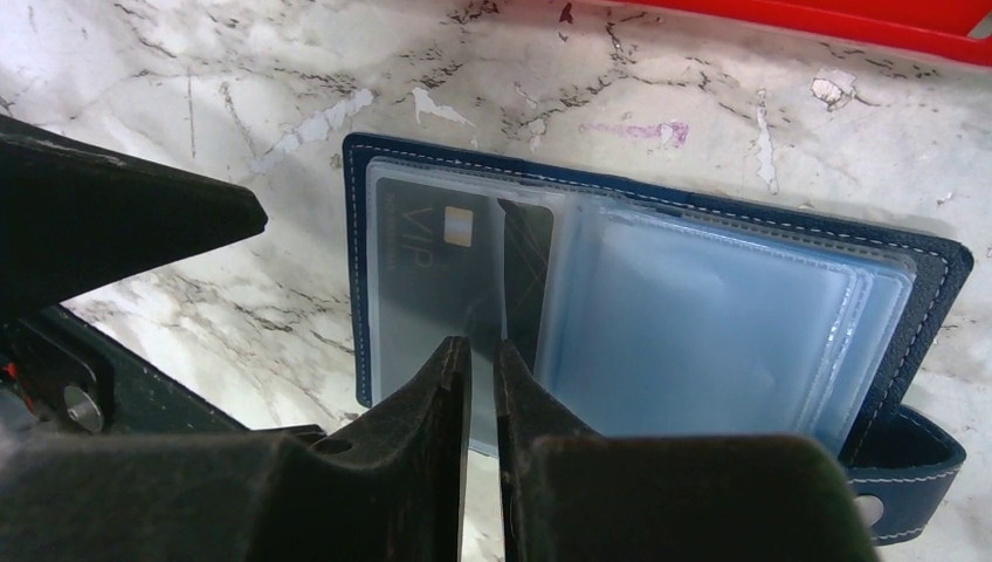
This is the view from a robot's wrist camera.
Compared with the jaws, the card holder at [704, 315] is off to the right.
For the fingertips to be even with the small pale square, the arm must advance 2.5 cm.
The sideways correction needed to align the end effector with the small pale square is 0.7 cm left.
